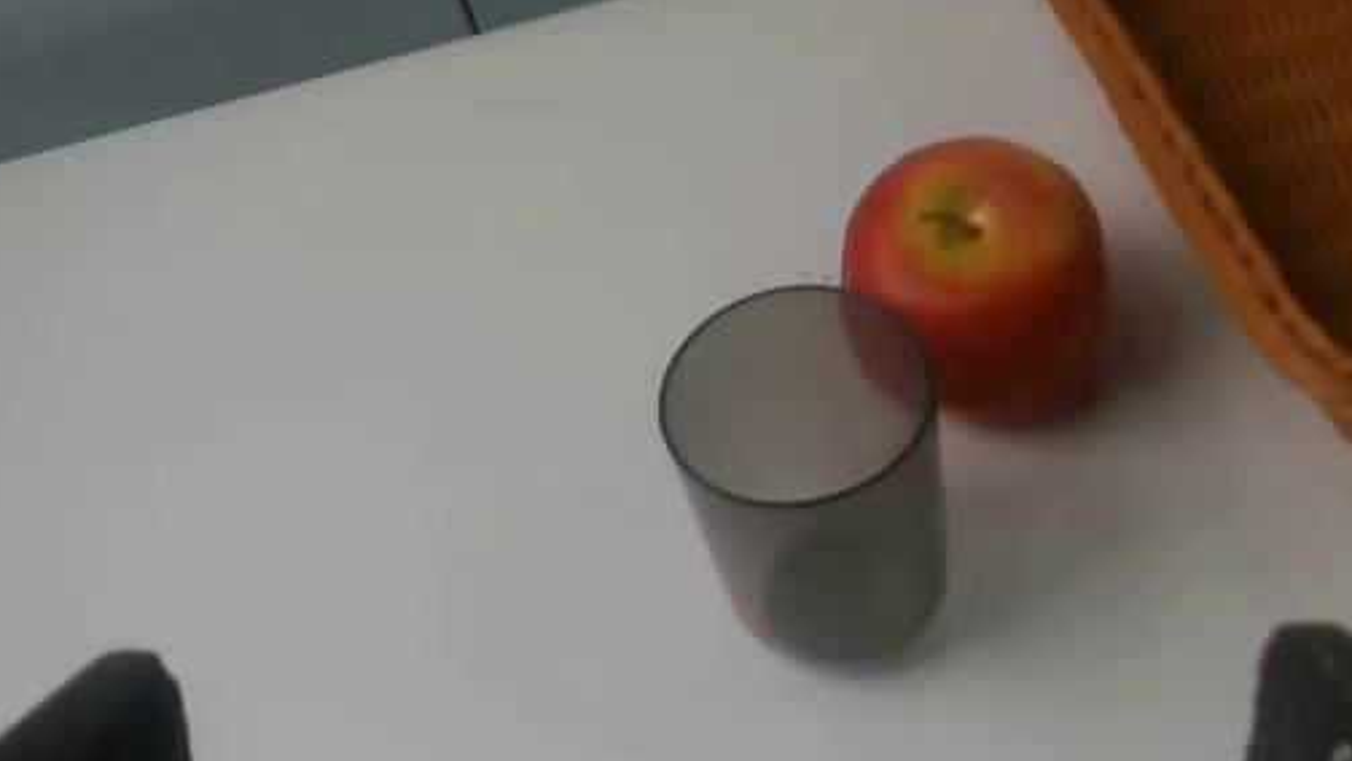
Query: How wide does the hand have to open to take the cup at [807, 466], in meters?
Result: 0.063 meters
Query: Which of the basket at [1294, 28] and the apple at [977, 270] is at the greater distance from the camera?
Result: the basket
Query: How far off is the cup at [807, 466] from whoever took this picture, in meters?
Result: 0.446 meters
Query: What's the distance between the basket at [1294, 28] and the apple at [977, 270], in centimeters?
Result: 20.6 centimeters
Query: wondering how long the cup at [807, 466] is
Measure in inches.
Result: 4.2 inches
